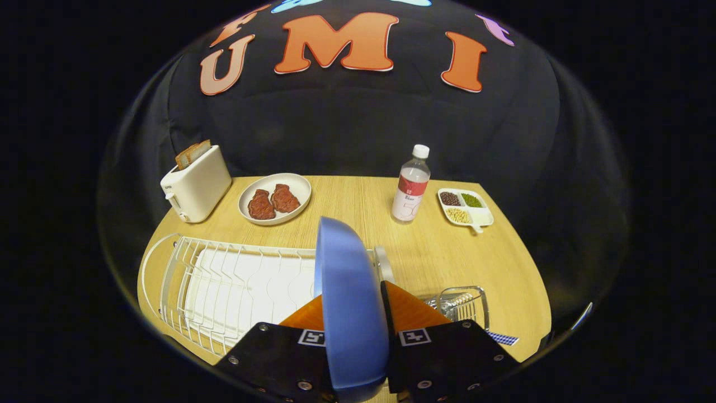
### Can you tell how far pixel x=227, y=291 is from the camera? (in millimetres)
231

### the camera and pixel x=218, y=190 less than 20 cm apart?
No

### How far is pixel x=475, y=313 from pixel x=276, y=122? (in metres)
0.738

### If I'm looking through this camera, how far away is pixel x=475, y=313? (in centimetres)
22.4

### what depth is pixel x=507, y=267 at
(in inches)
11.7

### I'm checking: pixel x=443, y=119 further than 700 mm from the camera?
No

